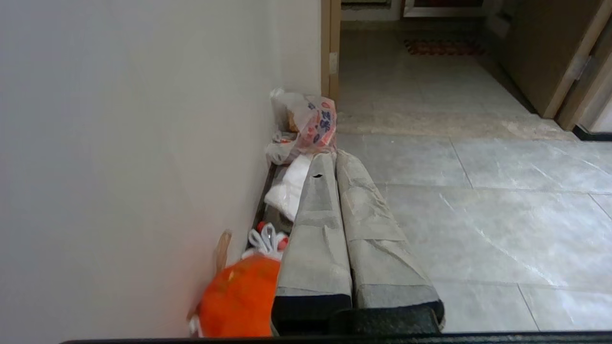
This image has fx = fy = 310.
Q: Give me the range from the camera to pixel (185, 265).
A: 53.6 cm
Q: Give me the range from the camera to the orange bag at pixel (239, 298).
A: 52.1 cm
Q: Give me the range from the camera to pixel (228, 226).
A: 74.7 cm
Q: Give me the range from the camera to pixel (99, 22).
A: 32.0 cm
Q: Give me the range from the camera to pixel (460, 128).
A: 149.1 cm
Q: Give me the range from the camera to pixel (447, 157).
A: 131.5 cm
